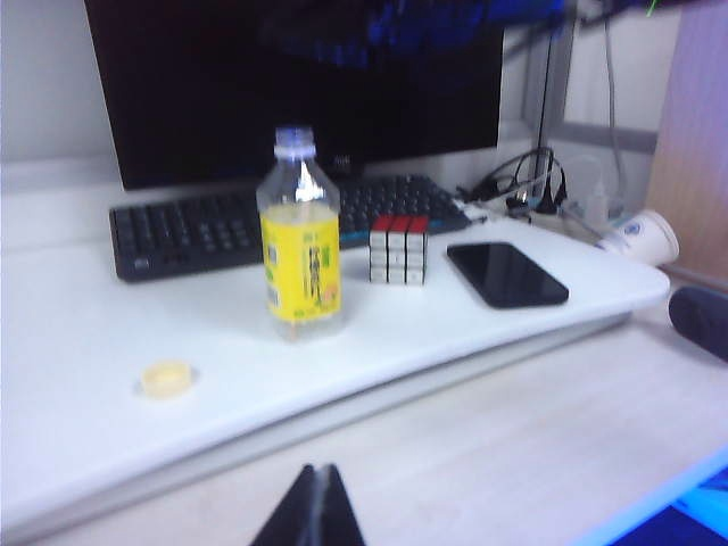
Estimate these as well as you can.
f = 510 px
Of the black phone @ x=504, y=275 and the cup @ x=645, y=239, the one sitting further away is the cup.
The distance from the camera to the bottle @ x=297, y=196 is 39 cm.
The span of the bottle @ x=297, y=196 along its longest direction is 17 cm.
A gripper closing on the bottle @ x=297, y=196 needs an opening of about 6 cm.
